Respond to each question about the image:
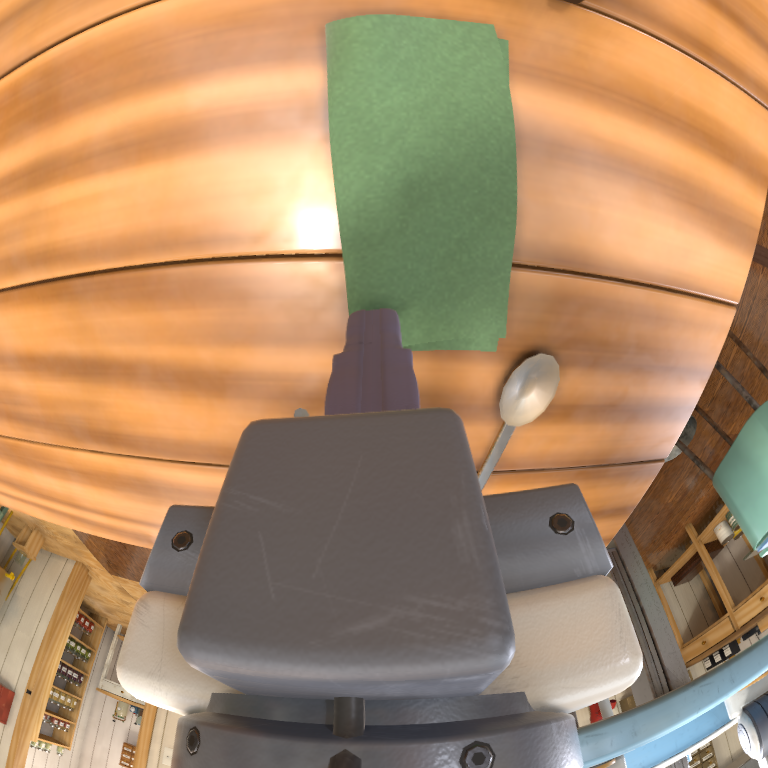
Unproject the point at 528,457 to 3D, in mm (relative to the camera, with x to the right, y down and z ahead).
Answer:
(104, 53, 255)

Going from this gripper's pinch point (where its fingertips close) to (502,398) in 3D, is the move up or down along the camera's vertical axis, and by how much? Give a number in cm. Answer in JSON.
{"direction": "down", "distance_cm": 3.4}

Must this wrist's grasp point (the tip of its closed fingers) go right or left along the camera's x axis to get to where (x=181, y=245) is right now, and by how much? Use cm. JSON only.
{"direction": "left", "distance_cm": 10.1}

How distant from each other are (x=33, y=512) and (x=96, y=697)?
188.47 inches

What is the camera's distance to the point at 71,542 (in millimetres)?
1826

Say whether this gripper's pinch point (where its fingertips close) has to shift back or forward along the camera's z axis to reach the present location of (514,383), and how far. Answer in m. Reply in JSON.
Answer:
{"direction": "forward", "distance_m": 0.047}

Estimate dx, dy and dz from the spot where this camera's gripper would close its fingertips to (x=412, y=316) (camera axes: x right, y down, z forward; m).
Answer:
(0.019, -0.009, 0.026)

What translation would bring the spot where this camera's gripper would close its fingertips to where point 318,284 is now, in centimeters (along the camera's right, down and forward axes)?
(-2.9, -2.5, 1.7)

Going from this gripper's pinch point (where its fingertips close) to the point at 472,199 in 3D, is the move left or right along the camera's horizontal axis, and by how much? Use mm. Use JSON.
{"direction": "right", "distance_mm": 46}

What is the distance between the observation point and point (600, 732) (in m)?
0.219

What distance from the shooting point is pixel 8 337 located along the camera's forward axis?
0.616ft

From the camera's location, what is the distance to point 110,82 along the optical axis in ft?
0.369

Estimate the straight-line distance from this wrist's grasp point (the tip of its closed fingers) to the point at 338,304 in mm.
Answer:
34

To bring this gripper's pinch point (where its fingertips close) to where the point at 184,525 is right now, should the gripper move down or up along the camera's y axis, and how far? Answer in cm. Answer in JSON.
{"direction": "down", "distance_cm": 5.2}

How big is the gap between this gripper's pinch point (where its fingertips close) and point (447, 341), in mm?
53

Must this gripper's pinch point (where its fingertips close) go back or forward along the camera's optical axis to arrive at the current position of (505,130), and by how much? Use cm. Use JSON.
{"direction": "back", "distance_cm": 2.7}

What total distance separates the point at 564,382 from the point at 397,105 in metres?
0.183

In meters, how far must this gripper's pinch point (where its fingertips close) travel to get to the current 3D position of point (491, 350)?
0.076

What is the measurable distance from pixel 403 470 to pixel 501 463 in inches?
9.26

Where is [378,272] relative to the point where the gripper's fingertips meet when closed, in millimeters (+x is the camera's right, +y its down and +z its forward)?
(2, -29, 12)
